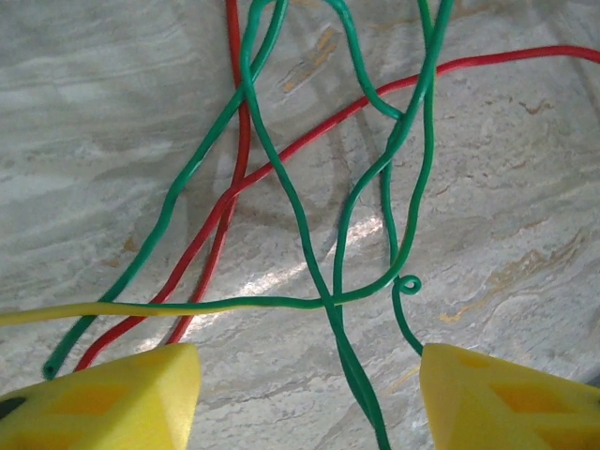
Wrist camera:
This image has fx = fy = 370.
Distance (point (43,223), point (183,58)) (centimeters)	6.0
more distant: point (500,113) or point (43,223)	point (500,113)
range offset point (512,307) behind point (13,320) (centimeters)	5.8
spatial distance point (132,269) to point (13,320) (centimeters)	3.6
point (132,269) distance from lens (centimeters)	11.1
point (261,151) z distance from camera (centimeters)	11.3
